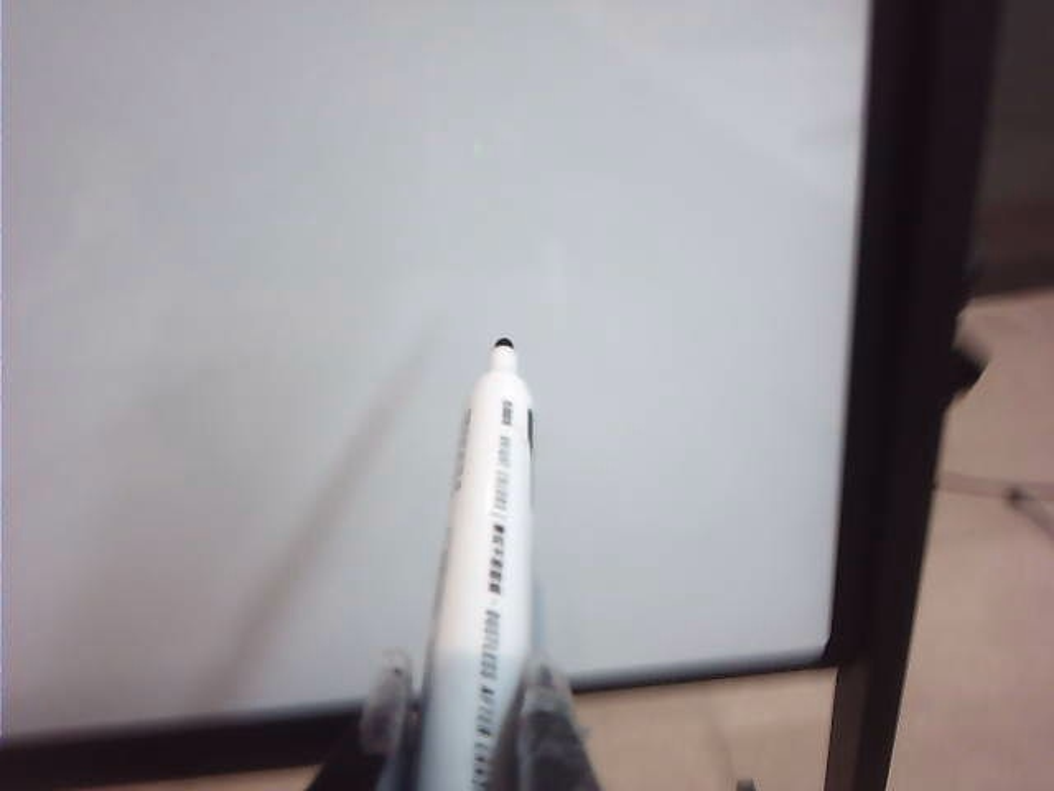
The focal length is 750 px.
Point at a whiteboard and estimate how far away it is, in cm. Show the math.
Pixel: (330, 249)
Opposite edges: (10, 368), (847, 368)
Span in pixels = 847 - 10 = 837 px
Physical span ≈ 34.8 cm
Distance = focal length · physical span / span in pixels = 750 · 34.8 / 837 = 31.2 cm
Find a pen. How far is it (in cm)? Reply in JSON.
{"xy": [486, 544], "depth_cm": 12.3}
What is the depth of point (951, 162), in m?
0.257
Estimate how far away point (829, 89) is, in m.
0.262
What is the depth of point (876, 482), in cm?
33.4
